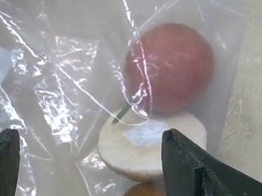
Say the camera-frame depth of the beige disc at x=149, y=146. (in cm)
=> Around 25.8 centimetres.
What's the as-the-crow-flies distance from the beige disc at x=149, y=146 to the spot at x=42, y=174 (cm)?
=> Around 10.5 centimetres.
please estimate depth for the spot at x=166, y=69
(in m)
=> I'd say 0.278 metres.
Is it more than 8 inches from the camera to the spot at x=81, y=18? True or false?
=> true
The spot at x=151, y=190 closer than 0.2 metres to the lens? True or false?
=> false
